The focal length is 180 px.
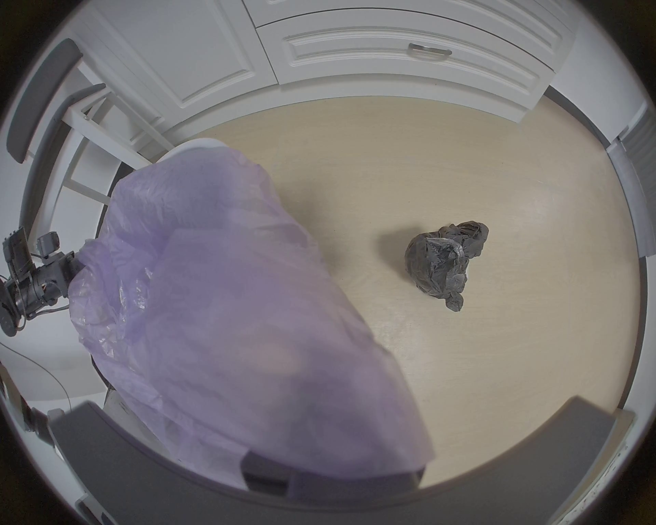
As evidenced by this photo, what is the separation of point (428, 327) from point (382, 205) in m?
0.25

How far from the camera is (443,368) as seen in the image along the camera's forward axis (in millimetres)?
265

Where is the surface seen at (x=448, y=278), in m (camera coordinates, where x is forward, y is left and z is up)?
(0.165, -0.127, -0.016)

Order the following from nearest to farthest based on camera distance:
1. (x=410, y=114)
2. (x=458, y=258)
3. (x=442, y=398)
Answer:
1. (x=458, y=258)
2. (x=442, y=398)
3. (x=410, y=114)

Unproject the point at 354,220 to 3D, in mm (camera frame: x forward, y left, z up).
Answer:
(338, -52, 84)

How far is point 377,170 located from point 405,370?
1.323ft

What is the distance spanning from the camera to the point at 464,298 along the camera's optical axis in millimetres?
279

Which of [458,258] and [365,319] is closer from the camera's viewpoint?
[458,258]

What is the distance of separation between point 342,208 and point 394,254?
0.14 meters

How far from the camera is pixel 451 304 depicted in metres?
0.23

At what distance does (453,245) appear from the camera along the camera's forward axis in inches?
6.26

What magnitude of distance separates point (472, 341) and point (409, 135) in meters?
0.48

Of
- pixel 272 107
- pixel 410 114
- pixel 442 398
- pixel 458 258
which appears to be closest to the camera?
pixel 458 258

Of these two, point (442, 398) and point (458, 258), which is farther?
point (442, 398)

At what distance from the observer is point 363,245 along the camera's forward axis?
32.7 centimetres

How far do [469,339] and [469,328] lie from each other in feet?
0.07

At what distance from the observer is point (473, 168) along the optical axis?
0.32 m

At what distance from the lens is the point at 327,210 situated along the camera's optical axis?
1.151 ft

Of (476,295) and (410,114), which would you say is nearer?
(476,295)

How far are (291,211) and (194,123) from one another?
592 mm

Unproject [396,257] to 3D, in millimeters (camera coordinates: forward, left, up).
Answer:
(313, -126, 12)

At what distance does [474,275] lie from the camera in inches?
11.11

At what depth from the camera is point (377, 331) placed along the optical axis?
0.30m
